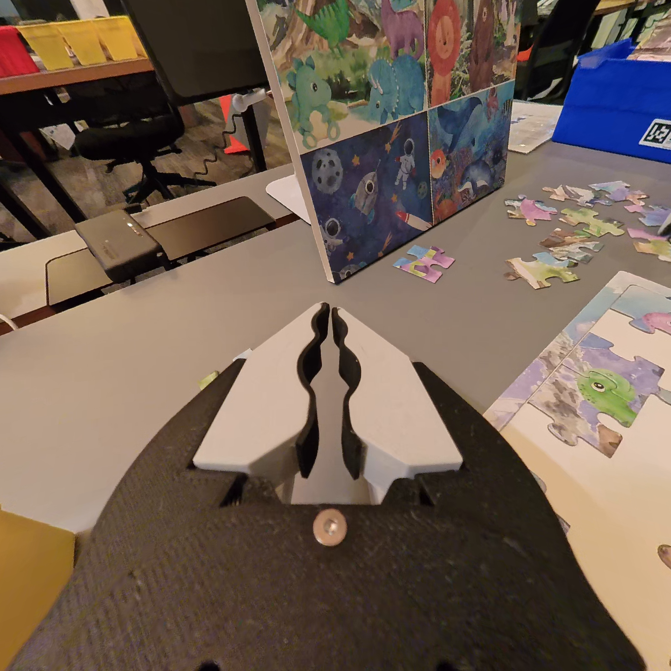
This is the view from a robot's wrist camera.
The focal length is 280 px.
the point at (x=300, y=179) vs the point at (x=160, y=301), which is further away The point at (x=160, y=301)
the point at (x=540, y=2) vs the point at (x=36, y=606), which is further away The point at (x=540, y=2)
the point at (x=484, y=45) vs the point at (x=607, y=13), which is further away The point at (x=607, y=13)
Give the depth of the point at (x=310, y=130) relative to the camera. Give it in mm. ~208 millimeters
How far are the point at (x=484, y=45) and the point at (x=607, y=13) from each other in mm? ~3725 millimeters
